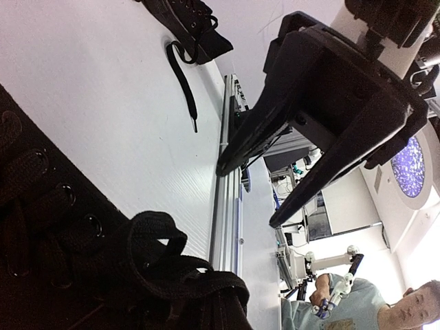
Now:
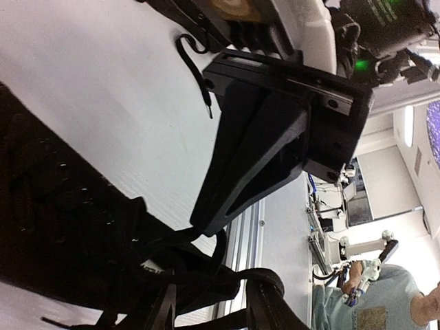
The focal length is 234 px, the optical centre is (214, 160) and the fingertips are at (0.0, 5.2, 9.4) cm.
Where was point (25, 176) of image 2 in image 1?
[18, 201]
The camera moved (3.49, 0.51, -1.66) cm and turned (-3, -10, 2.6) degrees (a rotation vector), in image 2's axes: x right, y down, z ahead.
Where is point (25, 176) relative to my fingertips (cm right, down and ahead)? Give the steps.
Match in image 1: (18, 201)
Lens distortion: too large to triangulate
Depth ≈ 8.2 cm
Right of the camera ≈ -8.5 cm
Down from the camera ≈ 0.7 cm
From the fingertips = (right, down, depth) - fingertips = (-8.5, 0.7, 8.2) - (0.0, 5.2, 9.4) = (-8.5, -4.5, -1.2) cm
If I closed now, would that point be between the fingertips? no
